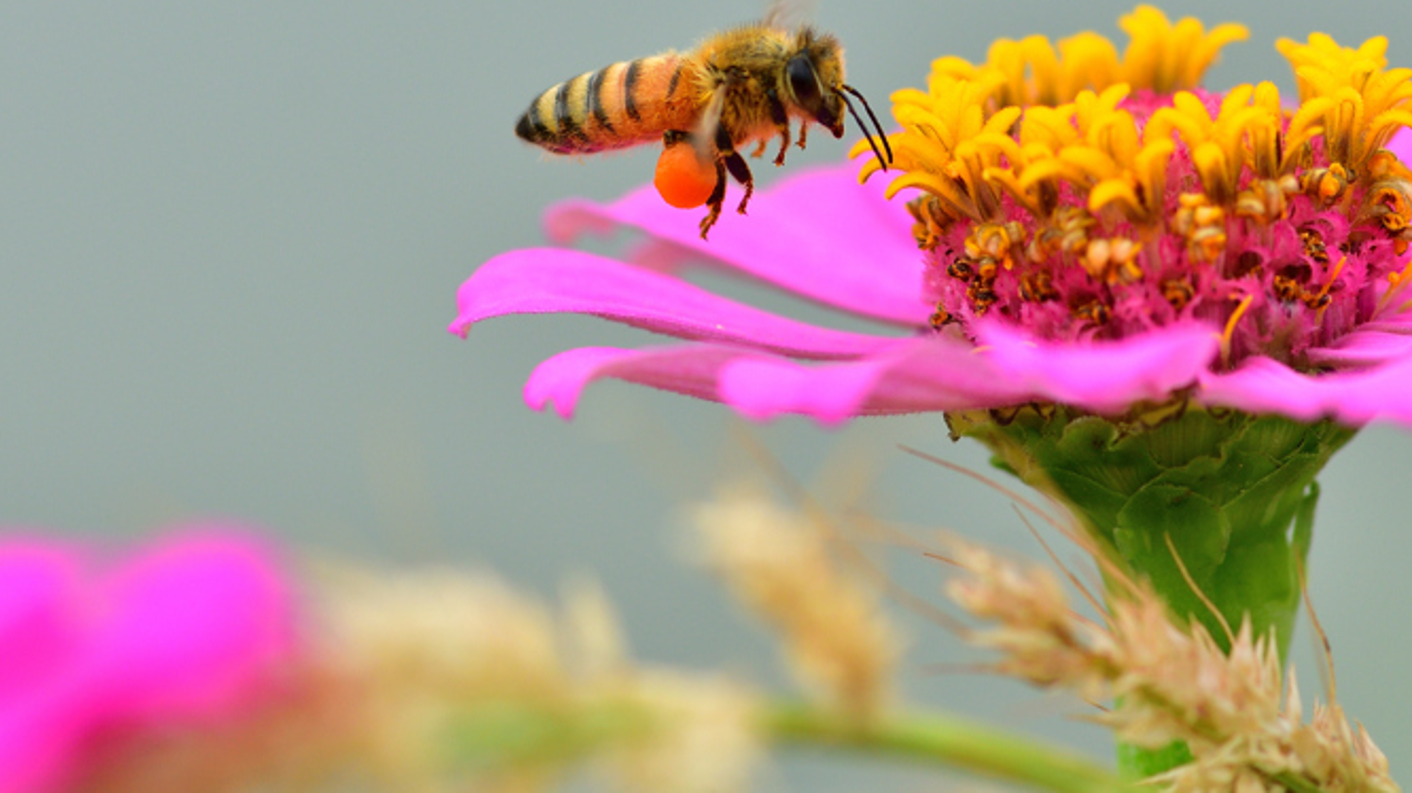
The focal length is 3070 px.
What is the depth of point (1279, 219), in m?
0.106
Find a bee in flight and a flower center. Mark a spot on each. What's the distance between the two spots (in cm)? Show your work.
Bee in flight: pixel (709, 102), depth ≈ 12.4 cm
Flower center: pixel (1160, 187), depth ≈ 10.5 cm
Offset in the image plane ≈ 1.5 cm
Depth offset = 12.4 - 10.5 = 1.9 cm
Total distance = sqrt(offset in the image plane^2 + depth offset^2) = sqrt(1.5^2 + 1.9^2) = 2.4 cm
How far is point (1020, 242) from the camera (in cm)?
10.7
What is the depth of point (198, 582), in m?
0.065
